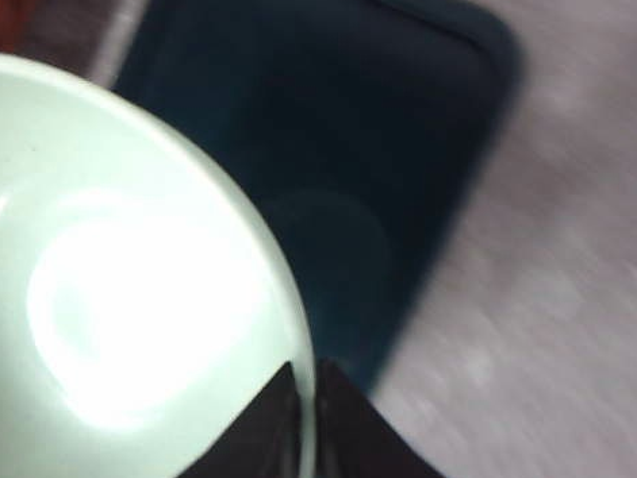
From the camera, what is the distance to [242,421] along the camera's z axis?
98 millimetres

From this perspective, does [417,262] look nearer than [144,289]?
No

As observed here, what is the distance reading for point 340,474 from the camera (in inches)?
3.43

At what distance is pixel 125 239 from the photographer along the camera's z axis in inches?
6.24

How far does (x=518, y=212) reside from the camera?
0.806 feet

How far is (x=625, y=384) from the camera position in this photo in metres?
0.239

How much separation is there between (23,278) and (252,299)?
6.7 centimetres

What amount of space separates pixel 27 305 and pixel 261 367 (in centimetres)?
7.1

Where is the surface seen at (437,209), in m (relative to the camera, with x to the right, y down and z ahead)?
(0.048, -0.012, 0.246)

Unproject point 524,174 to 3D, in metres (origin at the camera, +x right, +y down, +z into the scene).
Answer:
(0.082, -0.026, 0.245)

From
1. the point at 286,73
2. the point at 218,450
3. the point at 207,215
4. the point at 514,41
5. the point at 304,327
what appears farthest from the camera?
the point at 286,73

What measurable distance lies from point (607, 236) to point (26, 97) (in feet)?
0.684

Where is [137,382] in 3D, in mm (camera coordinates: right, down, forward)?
(-49, 39, 166)

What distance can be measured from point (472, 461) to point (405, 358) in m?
0.048

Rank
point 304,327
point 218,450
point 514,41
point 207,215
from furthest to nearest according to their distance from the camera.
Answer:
point 514,41, point 207,215, point 304,327, point 218,450

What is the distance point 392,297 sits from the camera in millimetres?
250

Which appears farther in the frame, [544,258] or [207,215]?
[544,258]

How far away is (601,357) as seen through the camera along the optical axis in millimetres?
241

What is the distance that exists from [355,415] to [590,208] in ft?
0.582

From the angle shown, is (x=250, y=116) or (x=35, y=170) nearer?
(x=35, y=170)

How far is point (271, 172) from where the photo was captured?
10.22 inches

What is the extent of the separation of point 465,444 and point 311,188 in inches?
4.80

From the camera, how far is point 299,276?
0.845 ft
